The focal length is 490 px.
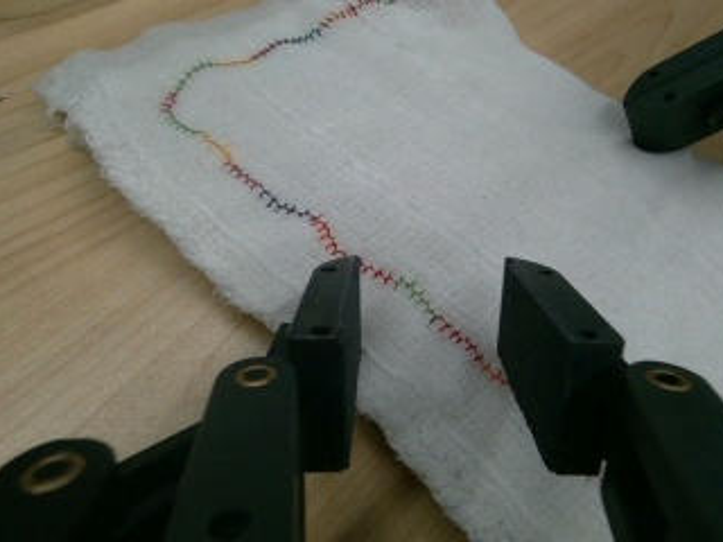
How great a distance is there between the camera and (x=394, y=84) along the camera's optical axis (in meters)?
0.166

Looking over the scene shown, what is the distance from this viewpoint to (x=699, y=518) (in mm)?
45

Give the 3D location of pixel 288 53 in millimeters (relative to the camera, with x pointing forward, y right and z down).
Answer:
(168, -25, -74)

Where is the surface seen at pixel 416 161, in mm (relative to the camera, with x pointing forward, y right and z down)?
(148, 17, -33)

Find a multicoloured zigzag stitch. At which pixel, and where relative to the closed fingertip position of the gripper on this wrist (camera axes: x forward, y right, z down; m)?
[279,204], offset (0.022, -0.037, -0.020)

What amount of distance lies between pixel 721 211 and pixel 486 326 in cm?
9.9

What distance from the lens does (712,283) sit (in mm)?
123

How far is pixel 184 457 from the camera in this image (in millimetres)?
66

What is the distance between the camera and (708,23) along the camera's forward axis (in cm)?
21.3

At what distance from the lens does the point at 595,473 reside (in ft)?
0.238

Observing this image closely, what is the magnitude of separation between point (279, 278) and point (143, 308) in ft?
0.104

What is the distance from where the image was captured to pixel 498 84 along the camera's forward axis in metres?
0.172

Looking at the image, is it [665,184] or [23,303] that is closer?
[23,303]

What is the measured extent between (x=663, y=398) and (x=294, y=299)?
0.076m

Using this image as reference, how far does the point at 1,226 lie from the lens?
12.3 cm

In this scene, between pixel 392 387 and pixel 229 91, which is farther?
pixel 229 91

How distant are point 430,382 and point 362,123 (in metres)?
0.085

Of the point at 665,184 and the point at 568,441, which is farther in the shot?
the point at 665,184
